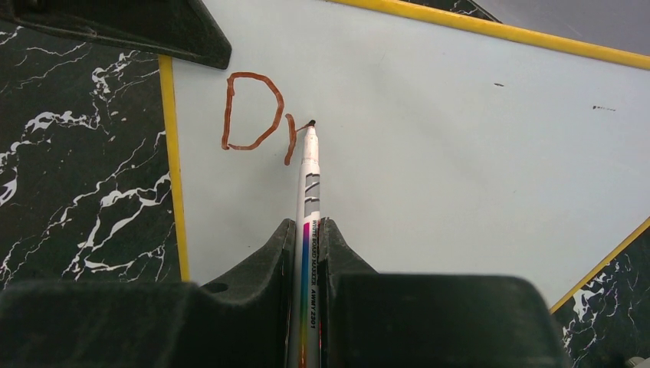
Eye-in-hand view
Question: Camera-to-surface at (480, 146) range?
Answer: That's 0.206m.

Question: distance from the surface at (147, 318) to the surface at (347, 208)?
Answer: Roughly 0.203m in a straight line.

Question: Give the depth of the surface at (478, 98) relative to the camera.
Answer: The depth is 0.186m.

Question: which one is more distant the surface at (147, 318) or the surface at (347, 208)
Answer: The surface at (347, 208) is deeper.

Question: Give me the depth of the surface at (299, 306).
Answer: About 0.113m from the camera.

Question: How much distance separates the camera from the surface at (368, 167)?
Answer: It's about 0.211m away.

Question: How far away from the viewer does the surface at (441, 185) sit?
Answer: It's 0.223m away.

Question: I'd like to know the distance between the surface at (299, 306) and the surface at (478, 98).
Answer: It's about 0.150m.

